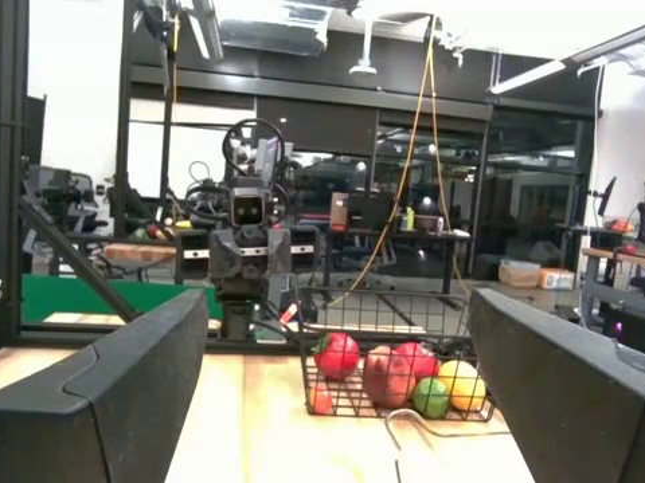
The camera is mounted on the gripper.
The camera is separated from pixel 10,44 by 0.63 metres.
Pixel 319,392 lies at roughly 0.60 metres from the camera.
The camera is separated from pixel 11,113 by 0.64 metres.
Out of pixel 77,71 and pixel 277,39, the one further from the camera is pixel 277,39.
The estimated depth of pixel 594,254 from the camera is 3.51 metres.
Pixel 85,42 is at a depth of 3.55 metres.
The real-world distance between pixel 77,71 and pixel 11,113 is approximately 3.53 metres.
